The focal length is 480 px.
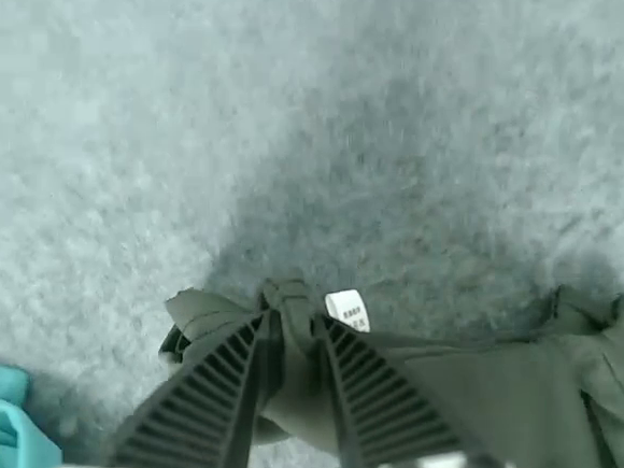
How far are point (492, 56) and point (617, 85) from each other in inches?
2.54

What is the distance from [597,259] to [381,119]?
0.429 ft

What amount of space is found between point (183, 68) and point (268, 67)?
4.7 cm

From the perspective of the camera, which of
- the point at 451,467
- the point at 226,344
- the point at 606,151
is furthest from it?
the point at 606,151

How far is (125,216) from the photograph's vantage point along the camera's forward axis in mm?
267

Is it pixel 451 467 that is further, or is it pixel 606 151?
pixel 606 151

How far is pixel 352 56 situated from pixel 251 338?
0.188 metres

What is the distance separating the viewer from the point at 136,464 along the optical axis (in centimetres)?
7.8

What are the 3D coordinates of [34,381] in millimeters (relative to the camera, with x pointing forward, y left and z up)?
(266, 150, -80)

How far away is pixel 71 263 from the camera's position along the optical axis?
26.8cm

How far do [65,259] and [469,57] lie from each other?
24.2 centimetres

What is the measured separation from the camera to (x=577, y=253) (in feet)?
0.801

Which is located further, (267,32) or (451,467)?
(267,32)

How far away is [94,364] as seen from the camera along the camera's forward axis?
263mm

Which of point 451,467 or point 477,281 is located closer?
point 451,467

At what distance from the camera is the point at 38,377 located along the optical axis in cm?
26.6

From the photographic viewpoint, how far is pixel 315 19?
10.37 inches

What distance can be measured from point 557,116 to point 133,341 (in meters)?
0.251

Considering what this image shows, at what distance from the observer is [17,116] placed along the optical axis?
27.5 centimetres

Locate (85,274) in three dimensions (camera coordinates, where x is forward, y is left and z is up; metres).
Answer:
(0.267, 0.123, -0.022)

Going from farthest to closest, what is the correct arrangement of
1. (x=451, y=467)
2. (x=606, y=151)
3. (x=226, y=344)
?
(x=606, y=151) → (x=226, y=344) → (x=451, y=467)

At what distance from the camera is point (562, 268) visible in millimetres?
245

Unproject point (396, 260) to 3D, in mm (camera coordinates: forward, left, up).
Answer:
(252, -44, -14)
